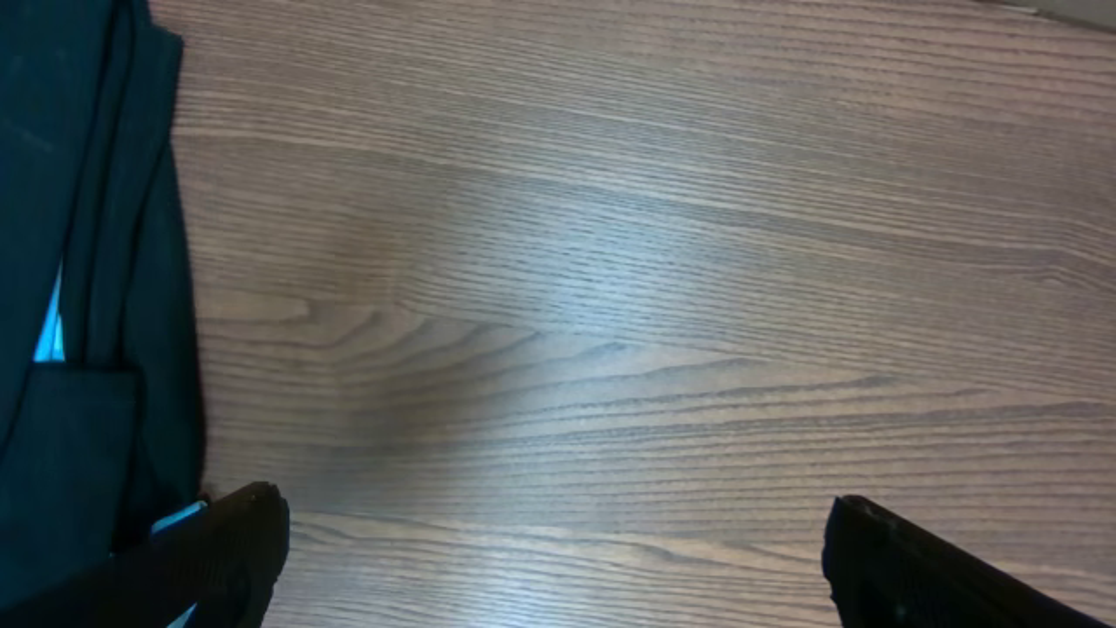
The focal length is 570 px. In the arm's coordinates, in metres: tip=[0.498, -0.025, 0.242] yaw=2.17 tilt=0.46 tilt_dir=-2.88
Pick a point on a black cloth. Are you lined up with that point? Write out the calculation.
Black cloth: at (88, 262)
Where the gripper would land: (490, 361)
Error right in the picture ≈ -0.208 m
Error up in the picture ≈ 0.054 m
Picture right, in the arm's axes = (cos(yaw), sin(yaw)) = (cos(2.17), sin(2.17)) = (-0.564, 0.826)
Picture up, in the arm's axes = (-sin(yaw), cos(yaw)) = (-0.826, -0.564)
Move = error right * picture right + error up * picture up = -0.208 * (-0.564, 0.826) + 0.054 * (-0.826, -0.564) = (0.073, -0.202) m
New position = tip + move = (0.498, -0.025) + (0.073, -0.202) = (0.571, -0.227) m
Length of the move = sqrt(0.073^2 + (-0.202)^2) = 0.215 m
Lined up (within 0.02 m)? 0.215 >= 0.02, so no
